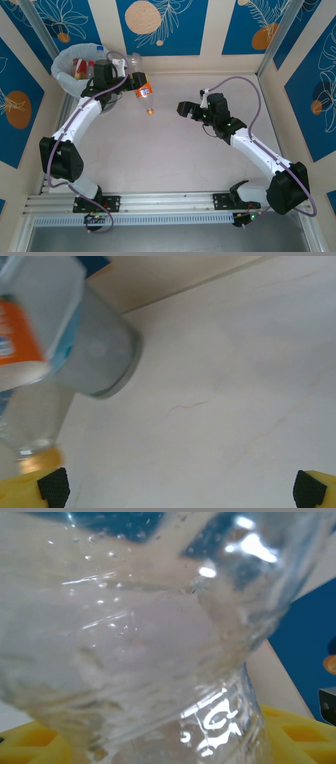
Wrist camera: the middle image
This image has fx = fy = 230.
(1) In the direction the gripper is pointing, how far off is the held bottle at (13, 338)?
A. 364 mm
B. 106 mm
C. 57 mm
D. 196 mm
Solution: B
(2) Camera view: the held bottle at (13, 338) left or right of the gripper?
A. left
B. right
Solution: A
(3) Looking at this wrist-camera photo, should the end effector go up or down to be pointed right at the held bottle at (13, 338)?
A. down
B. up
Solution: B
